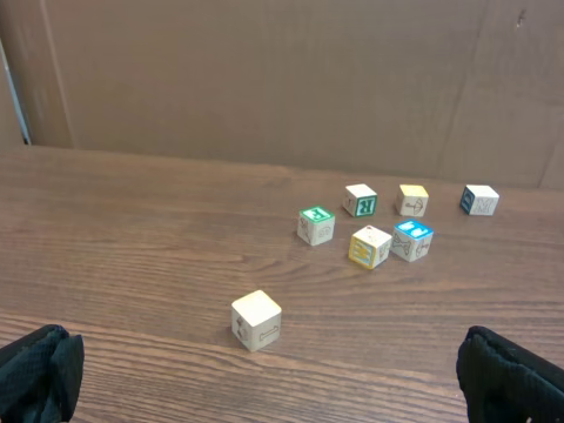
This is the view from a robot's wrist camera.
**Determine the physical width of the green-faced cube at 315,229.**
0.040 meters

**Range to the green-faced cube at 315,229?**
0.416 meters

